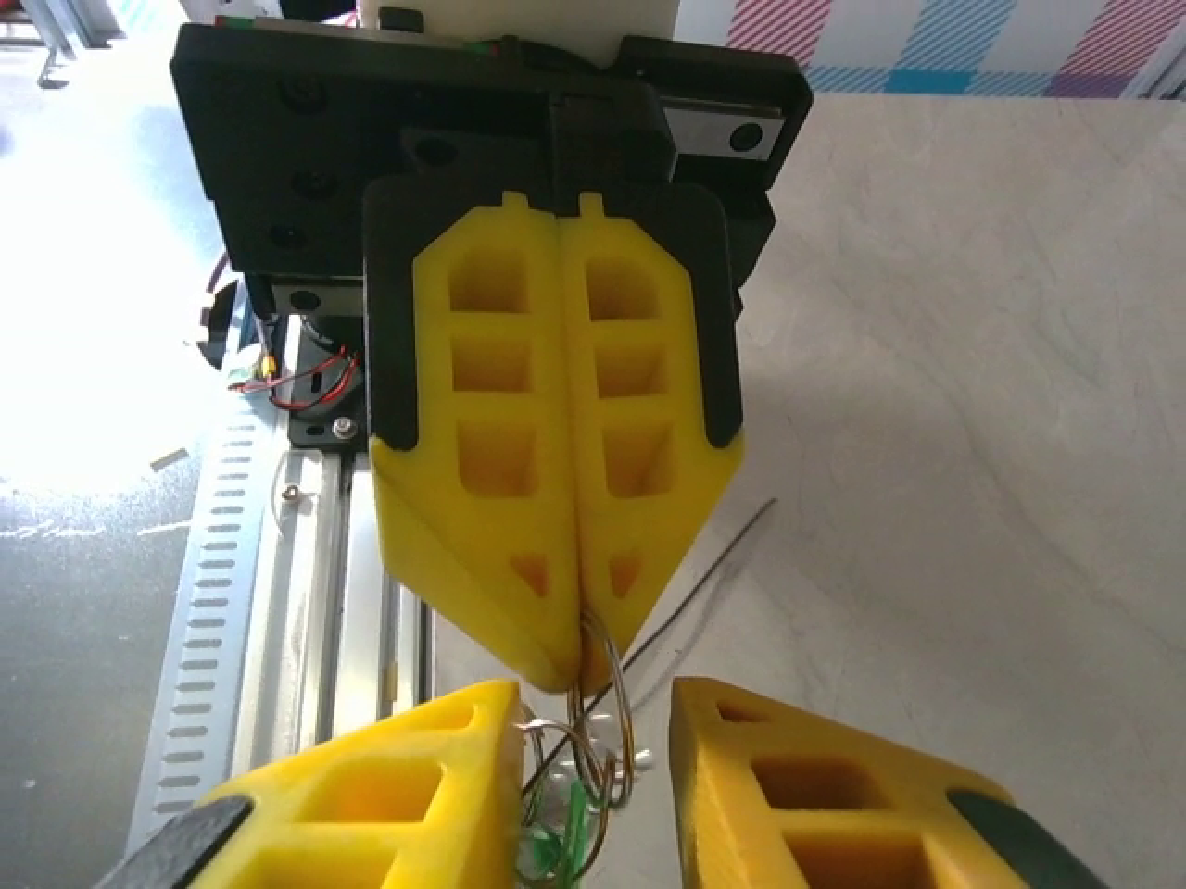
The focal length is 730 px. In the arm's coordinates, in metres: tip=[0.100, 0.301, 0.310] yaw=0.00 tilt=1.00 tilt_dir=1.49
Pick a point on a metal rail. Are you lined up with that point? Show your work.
Metal rail: at (280, 558)
Spot straight below the gripper: (516, 833)
Error right in the image: about -0.137 m
Error up in the image: about 0.136 m
Image right, in the arm's axes = (cos(yaw), sin(yaw)) = (cos(0.00), sin(0.00)) = (1.000, 0.000)
Image up, in the arm's axes = (-sin(yaw), cos(yaw)) = (0.000, 1.000)
Move = error right * image right + error up * image up = -0.137 * (1.000, 0.000) + 0.136 * (0.000, 1.000) = (-0.137, 0.136) m
Goal = tip + move = (0.100, 0.301) + (-0.137, 0.136) = (-0.037, 0.437) m
Distance to move = sqrt((-0.137)^2 + 0.136^2) = 0.193 m
Lined up (within 0.02 m)? 0.193 >= 0.02, so no
